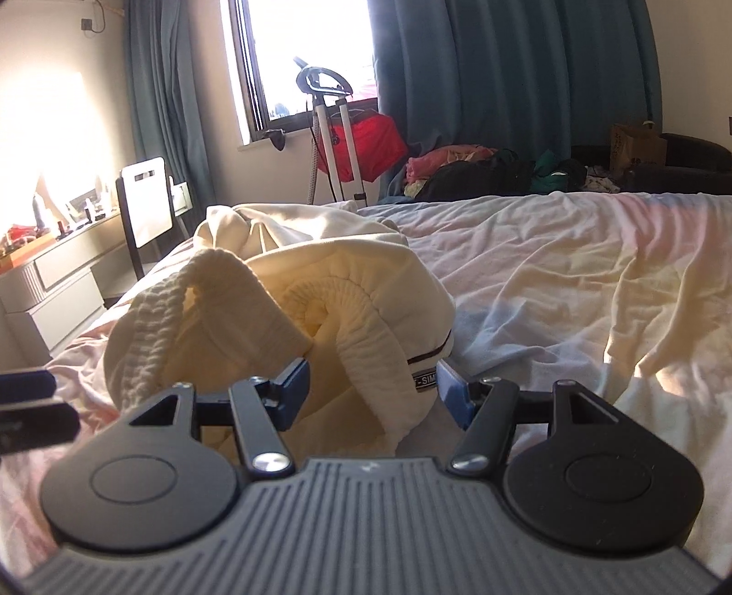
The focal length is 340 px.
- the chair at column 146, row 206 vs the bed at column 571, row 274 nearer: The bed
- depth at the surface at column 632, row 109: 1.23 m
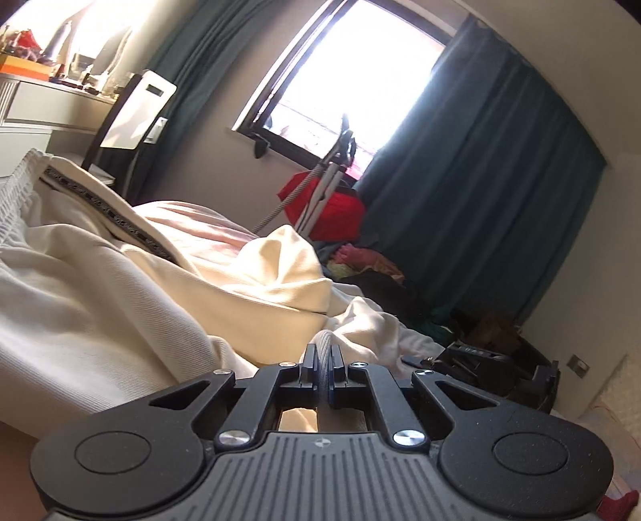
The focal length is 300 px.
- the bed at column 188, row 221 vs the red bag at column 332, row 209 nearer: The bed
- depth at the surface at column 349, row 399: 0.10 m
